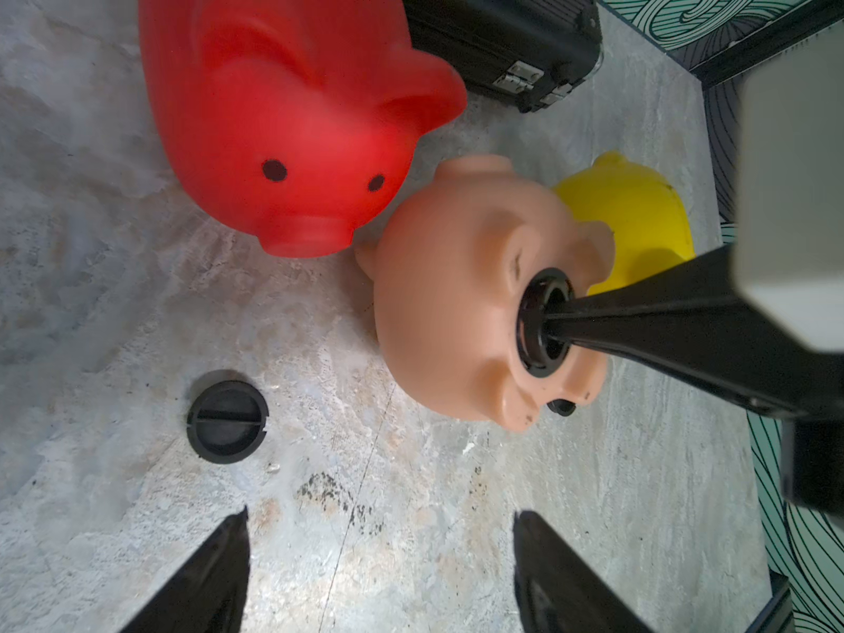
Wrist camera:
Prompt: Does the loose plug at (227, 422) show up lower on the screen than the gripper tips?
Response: No.

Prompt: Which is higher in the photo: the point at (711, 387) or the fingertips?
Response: The point at (711, 387).

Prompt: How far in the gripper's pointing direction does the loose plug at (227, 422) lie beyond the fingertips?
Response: 0.068 metres.

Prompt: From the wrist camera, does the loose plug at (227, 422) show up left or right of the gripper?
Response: Left.

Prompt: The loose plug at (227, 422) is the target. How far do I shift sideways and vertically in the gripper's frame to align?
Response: Left by 0.072 metres / down by 0.027 metres.

